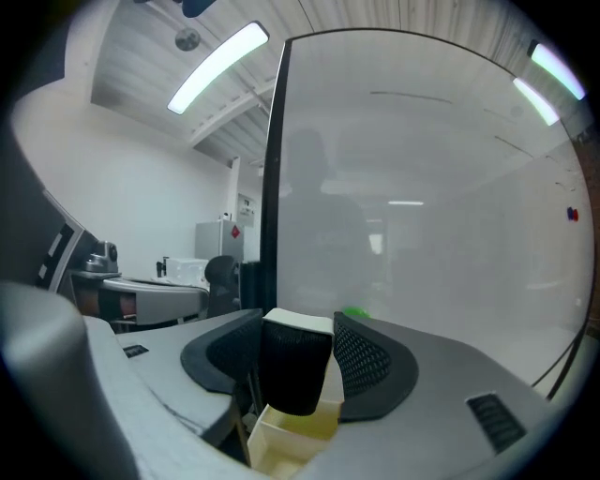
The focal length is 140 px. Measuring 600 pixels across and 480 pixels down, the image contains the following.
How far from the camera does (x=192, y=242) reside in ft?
6.48

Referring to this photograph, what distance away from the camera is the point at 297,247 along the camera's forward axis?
135mm

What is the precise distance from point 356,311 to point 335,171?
0.439 feet

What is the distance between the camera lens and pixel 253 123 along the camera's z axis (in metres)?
1.78

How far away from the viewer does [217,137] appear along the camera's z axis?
1.95 m

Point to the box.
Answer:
(280, 441)

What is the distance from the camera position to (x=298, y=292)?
0.432ft

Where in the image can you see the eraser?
[295,369]

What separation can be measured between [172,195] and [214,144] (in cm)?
124.9

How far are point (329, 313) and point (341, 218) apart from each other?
0.290 ft

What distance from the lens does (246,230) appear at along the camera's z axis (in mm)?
2796

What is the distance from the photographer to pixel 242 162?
8.585ft

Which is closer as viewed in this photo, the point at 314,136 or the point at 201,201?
the point at 314,136

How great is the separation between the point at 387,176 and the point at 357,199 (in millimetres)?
38

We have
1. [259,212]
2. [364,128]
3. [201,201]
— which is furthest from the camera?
[259,212]

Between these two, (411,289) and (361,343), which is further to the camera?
(411,289)

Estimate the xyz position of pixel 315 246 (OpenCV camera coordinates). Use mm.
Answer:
(14, 7, 130)

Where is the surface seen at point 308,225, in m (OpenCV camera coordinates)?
(0.008, -0.012, 0.133)

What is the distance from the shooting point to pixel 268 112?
1365mm
